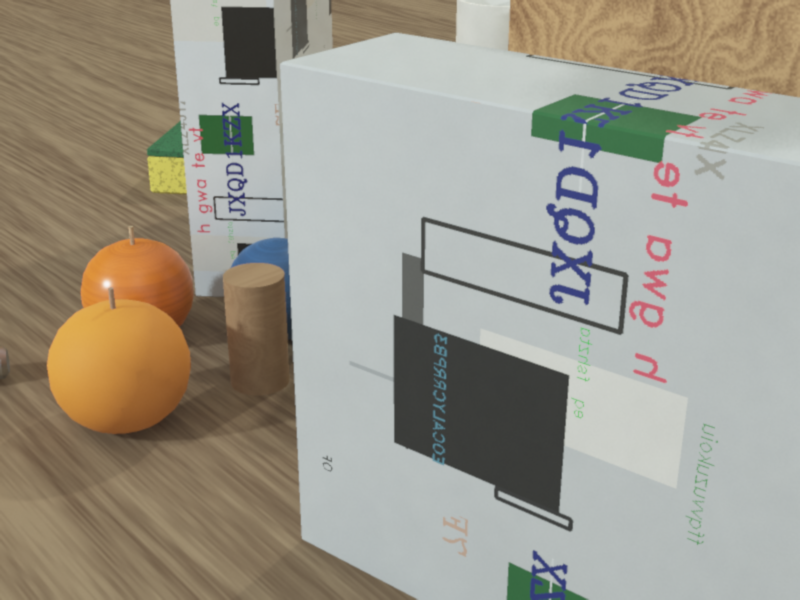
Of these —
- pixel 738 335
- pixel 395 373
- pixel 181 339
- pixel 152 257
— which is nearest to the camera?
pixel 738 335

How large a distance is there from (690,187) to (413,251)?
10.1 centimetres

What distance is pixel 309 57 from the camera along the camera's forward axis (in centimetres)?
37.2

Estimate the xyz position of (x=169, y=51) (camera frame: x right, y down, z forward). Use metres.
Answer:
(-0.268, -0.289, 1.277)

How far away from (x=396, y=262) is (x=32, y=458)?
0.235 meters

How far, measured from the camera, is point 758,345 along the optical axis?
0.292m

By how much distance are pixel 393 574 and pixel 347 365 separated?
0.283 feet

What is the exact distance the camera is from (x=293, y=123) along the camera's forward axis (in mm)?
372

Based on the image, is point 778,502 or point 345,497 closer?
point 778,502

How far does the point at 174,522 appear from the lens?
0.460 meters

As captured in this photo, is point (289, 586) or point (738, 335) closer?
point (738, 335)

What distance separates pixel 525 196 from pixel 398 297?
0.066 m

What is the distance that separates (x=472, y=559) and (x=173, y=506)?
147mm

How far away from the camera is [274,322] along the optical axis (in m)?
0.543

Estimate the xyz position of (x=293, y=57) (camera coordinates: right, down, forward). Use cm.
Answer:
(-6.3, -14.2, 64.5)

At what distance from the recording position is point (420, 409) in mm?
380

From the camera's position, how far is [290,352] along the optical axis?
59.9cm

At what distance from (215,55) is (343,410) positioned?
0.895 feet

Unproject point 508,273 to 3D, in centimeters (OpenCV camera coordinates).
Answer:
(3.3, -0.8, 33.6)

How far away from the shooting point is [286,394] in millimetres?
557

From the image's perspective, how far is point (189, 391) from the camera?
56.0 centimetres

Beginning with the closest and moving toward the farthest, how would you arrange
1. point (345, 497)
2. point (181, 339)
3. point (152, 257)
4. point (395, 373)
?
point (395, 373)
point (345, 497)
point (181, 339)
point (152, 257)
